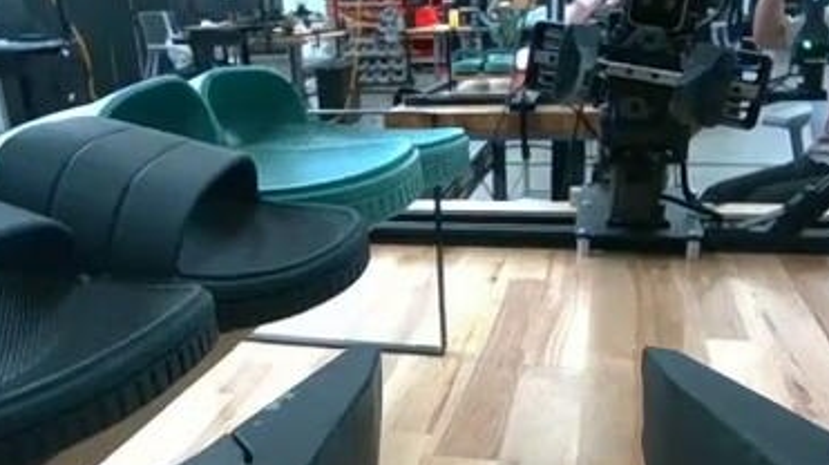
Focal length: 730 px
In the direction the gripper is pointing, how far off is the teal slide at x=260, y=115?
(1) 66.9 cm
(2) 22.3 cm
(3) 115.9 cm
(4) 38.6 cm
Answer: 4
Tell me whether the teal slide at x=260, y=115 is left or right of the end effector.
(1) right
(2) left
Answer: 2
